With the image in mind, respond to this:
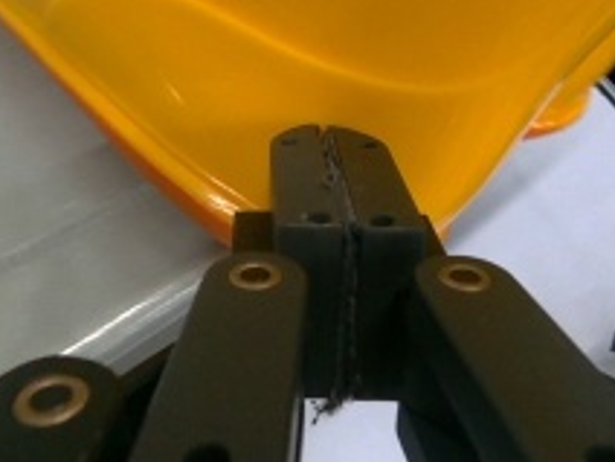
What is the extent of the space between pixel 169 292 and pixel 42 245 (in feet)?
0.217

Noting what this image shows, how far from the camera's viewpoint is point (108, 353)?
0.300m

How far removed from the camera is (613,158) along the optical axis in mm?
476

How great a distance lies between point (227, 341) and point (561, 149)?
44.1 centimetres

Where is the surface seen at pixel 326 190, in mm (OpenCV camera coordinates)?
(3, -6, 99)

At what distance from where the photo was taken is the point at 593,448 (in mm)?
55

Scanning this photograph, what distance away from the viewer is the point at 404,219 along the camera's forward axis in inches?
3.52

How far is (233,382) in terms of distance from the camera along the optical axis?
0.062 metres

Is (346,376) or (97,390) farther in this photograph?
(346,376)

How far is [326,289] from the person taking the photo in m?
0.089

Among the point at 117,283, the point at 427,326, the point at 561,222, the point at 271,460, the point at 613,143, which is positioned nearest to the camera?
the point at 271,460

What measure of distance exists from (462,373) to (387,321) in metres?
0.024

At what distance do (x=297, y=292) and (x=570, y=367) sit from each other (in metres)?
0.030

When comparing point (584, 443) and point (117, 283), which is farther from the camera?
point (117, 283)

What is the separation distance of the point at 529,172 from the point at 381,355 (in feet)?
1.245

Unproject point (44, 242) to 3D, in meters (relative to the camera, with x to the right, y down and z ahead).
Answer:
(-0.129, 0.006, 0.304)

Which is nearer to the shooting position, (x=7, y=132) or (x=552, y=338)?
(x=552, y=338)

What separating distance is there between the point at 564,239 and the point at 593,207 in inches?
1.66

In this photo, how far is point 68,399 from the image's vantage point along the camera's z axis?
0.063 meters

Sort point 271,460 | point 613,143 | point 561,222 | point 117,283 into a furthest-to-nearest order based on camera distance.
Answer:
point 613,143, point 561,222, point 117,283, point 271,460

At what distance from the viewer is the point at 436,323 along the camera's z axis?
0.241ft

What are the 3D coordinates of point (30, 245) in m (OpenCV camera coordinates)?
(-0.135, 0.007, 0.302)

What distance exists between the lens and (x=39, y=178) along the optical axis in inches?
12.33
